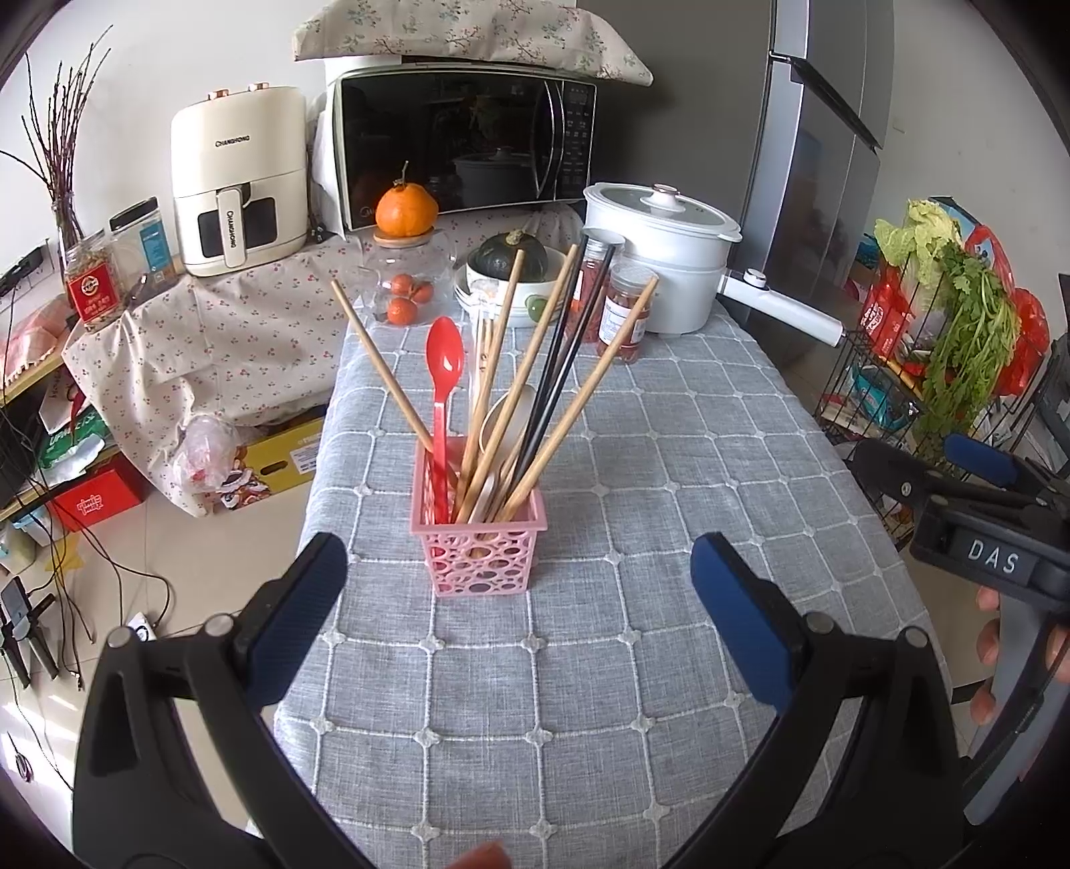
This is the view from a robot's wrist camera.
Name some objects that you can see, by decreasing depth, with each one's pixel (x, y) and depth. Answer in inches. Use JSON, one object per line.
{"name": "glass jar", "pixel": [416, 275], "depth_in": 21.1}
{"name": "black microwave oven", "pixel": [475, 136], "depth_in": 20.6}
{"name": "dark green pumpkin", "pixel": [495, 258], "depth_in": 20.3}
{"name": "glass jar", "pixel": [599, 242], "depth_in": 17.6}
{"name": "white electric pot", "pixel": [687, 241], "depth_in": 17.6}
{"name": "orange pumpkin", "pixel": [406, 209], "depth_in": 17.4}
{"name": "glass jar", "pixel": [628, 278], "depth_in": 17.2}
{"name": "white air fryer", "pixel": [239, 159], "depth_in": 15.4}
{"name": "wooden chopstick", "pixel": [470, 456], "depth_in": 10.3}
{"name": "pink plastic basket", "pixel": [485, 559], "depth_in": 9.9}
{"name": "red spoon", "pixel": [444, 346], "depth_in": 9.7}
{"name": "black chopstick", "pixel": [538, 423], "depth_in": 9.6}
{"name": "wooden chopstick", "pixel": [504, 416], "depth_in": 9.6}
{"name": "wooden chopstick", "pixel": [519, 494], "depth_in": 9.6}

